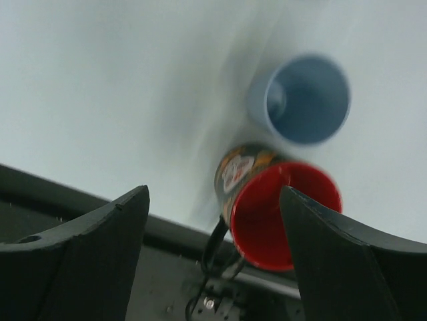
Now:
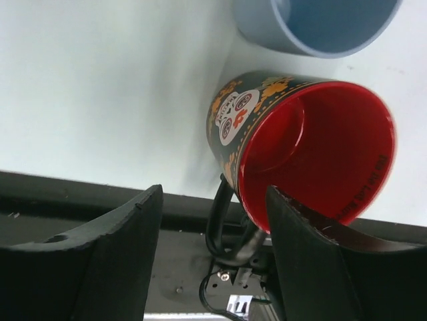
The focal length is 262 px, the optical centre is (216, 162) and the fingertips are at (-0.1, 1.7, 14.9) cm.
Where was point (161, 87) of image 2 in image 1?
[187, 145]
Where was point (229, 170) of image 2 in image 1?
[226, 210]
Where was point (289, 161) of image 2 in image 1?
[273, 215]
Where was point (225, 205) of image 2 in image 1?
[219, 239]
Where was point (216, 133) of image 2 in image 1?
[221, 183]
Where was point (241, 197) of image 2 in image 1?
[232, 230]
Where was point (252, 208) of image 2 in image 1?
[240, 241]
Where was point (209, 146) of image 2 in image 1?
[215, 191]
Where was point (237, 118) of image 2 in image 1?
[237, 174]
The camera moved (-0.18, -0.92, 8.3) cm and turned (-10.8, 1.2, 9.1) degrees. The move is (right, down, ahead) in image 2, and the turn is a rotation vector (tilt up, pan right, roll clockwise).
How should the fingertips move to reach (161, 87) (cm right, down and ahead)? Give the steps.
In image 1: (187, 145)
Lens distortion: small
Without the rotation = (187, 145) rotated by (10.8, -1.2, -9.1) degrees = (174, 100)
Disparity in x = 174 − 161 = 13 px
Pixels from centre = 174 − 216 = -42 px
Depth = (focal length × move right − pixels from centre × move ahead) ÷ disparity = (262 × (-0.18) − (-42) × 8.3) ÷ 13 = (-47.16 − (-348.6)) ÷ 13 = 301.44 ÷ 13 = 23.2 cm
Right of the camera = (x − centre x) × depth ÷ focal length = (161 − 216) × 23.2 ÷ 262 = -4.9 cm
Down from the camera = (y − centre y) × depth ÷ focal length = (87 − 162) × 23.2 ÷ 262 = -6.6 cm
From the fingertips = (right, down, depth) − fingertips = (-4.9, -6.6, 23.2) − (-0.1, 1.7, 14.9) = (-4.8, -8.3, 8.3) cm
Between the fingers? no
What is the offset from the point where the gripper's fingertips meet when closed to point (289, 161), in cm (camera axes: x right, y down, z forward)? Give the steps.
In image 1: (273, 215)
Lens distortion: small
Without the rotation = (273, 215) rotated by (10.8, -1.2, -9.1) degrees = (270, 156)
Disparity in x = 270 − 289 = -19 px
Pixels from centre = 270 − 216 = 54 px
Depth = (focal length × move right − pixels from centre × move ahead) ÷ disparity = (262 × (-0.18) − 54 × 8.3) ÷ (-19) = (-47.16 − 448.2) ÷ (-19) = -495.36 ÷ (-19) = 26.1 cm
Right of the camera = (x − centre x) × depth ÷ focal length = (289 − 216) × 26.1 ÷ 262 = 7.3 cm
Down from the camera = (y − centre y) × depth ÷ focal length = (161 − 162) × 26.1 ÷ 262 = -0.1 cm
From the fingertips = (right, down, depth) − fingertips = (7.3, -0.1, 26.1) − (-0.1, 1.7, 14.9) = (7.4, -1.8, 11.2) cm
Between the fingers? no
